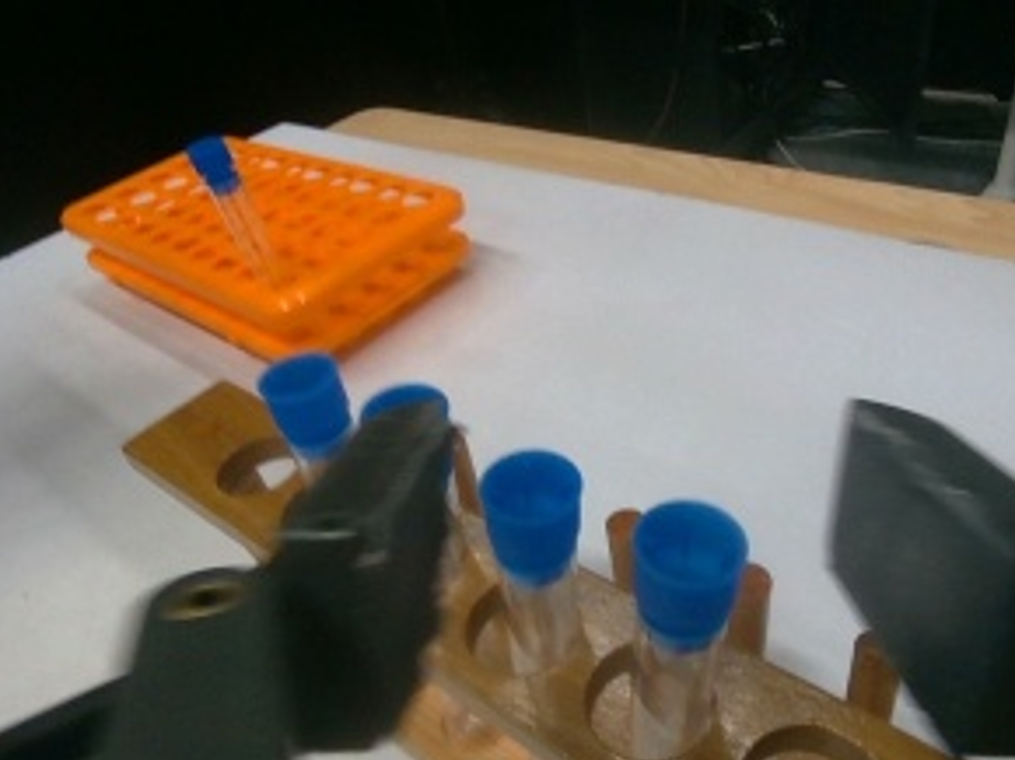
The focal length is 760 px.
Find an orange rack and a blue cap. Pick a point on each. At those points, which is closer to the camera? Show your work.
Orange rack: at (369, 243), depth ≈ 36.8 cm
Blue cap: at (687, 534), depth ≈ 11.3 cm
Comparison: 11.3 < 36.8
Closer to the camera: blue cap
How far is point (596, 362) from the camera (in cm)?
34.9
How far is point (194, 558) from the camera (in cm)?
29.4
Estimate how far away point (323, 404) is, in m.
0.152
